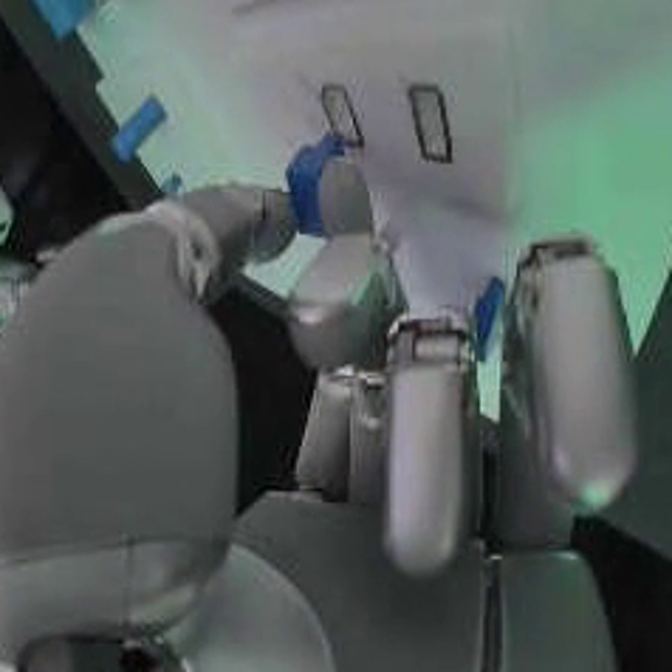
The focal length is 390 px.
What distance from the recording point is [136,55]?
0.20 metres

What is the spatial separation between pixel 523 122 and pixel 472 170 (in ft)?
0.07

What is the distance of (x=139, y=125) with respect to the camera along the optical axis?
0.648 feet

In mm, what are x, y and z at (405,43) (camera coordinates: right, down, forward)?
(21, -65, 96)

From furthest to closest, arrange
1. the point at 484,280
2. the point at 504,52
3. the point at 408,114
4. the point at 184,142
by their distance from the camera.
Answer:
the point at 184,142
the point at 484,280
the point at 408,114
the point at 504,52

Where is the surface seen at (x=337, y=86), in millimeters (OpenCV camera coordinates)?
(2, -69, 122)

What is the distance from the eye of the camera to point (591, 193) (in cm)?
9.8

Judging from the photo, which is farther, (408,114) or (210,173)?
(210,173)

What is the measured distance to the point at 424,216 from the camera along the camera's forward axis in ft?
0.51

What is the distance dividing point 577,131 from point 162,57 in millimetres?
207

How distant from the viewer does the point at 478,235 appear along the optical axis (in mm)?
143

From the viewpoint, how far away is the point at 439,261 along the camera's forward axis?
0.566 feet

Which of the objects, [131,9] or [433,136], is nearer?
[433,136]

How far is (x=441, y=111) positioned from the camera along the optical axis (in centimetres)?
10.5

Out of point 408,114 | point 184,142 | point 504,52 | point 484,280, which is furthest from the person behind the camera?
point 184,142

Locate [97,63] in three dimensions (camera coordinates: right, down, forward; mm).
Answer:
(-205, -188, 256)

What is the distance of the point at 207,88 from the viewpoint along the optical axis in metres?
0.18

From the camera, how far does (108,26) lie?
0.633 ft

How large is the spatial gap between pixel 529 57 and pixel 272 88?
10.5 cm

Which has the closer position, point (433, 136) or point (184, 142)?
point (433, 136)

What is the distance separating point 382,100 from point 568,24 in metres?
0.06
